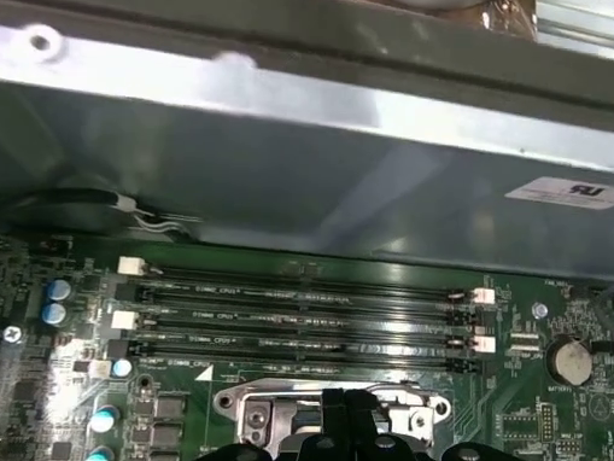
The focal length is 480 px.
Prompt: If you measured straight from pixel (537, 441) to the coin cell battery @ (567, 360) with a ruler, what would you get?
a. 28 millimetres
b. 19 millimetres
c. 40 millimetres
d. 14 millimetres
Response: c

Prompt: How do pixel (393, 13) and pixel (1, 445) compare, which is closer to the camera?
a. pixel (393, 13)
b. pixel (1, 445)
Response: a

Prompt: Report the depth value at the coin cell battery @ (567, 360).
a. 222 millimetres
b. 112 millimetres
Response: a

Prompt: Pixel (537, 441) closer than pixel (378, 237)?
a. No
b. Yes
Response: a

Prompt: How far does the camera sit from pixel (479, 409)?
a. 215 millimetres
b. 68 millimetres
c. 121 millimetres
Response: a

